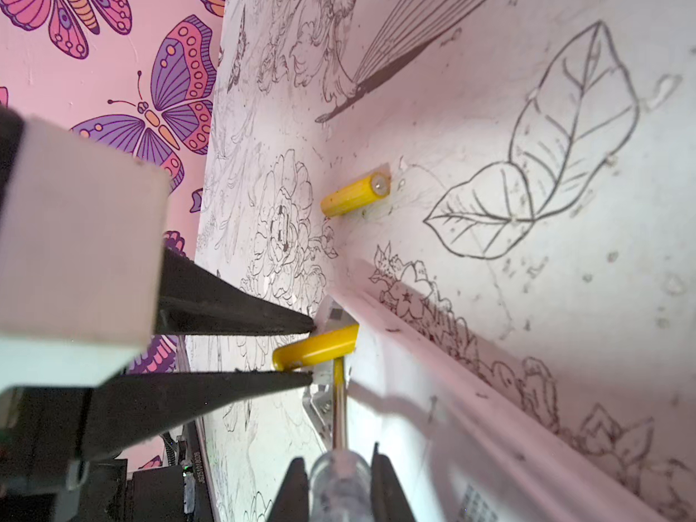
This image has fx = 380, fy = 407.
Query: Is it the case that the surface at [459, 241] lies farther from the camera than the screwdriver located at [340, 521]?
Result: Yep.
Query: depth from camera for the surface at [602, 266]
Result: Approximately 0.082 m.
Query: Tell me the distance from the viewpoint to the surface at [610, 241].
Result: Approximately 0.081 m.
Query: quick q: the surface at [298, 205] under 0.31 m from the cam?
Result: Yep.
Query: please estimate depth for the surface at [627, 188]
Result: Approximately 0.079 m.
Query: Work out how far the surface at [78, 21] is from the camera's viewpoint.
Result: Approximately 0.502 m.
Query: What's the camera depth reading for the surface at [59, 42]?
Result: Approximately 0.498 m.
